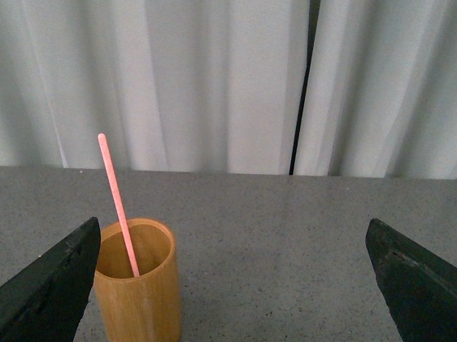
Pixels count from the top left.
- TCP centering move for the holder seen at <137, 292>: Left 6.0 cm, down 16.1 cm.
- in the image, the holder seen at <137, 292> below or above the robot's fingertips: Below.
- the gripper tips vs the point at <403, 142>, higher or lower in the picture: Lower.
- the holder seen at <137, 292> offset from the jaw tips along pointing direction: 9.7 cm.
